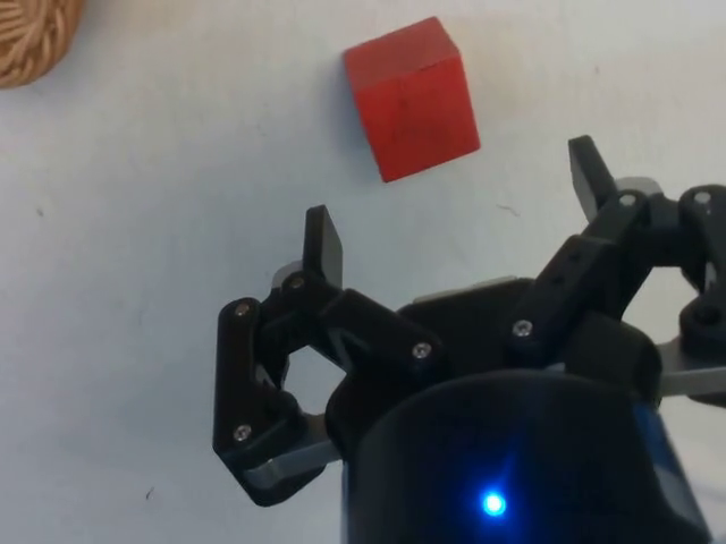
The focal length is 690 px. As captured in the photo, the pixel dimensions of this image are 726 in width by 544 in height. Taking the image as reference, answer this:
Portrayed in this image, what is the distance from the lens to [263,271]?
410mm

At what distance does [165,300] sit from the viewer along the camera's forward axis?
413 mm

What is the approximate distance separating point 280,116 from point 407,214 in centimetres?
9.4

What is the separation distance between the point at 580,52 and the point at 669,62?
50mm

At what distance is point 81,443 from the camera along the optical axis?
48.0 centimetres

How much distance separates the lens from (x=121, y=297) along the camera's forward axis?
0.408 meters

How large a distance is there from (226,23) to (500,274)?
22.0 cm

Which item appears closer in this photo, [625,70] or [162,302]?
[625,70]

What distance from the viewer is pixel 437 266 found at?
42.4 cm

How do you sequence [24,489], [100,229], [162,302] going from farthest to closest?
1. [24,489]
2. [162,302]
3. [100,229]

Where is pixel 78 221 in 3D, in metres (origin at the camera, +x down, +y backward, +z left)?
(-0.034, -0.373, 0.154)

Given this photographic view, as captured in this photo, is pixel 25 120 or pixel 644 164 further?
pixel 644 164

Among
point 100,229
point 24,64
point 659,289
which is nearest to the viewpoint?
point 24,64

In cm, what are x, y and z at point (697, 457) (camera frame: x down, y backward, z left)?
(14.5, -58.4, -27.8)

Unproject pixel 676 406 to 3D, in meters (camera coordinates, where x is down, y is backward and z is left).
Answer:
(0.095, -0.540, -0.242)

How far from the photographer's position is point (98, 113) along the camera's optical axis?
0.339 metres

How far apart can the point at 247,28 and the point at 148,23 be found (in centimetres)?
4.5

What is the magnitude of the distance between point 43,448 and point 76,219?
0.194m

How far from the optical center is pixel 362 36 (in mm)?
331

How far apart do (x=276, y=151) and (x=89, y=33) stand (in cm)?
10.1

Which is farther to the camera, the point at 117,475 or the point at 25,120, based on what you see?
the point at 117,475

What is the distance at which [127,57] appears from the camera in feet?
1.063

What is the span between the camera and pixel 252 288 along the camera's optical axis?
416 mm
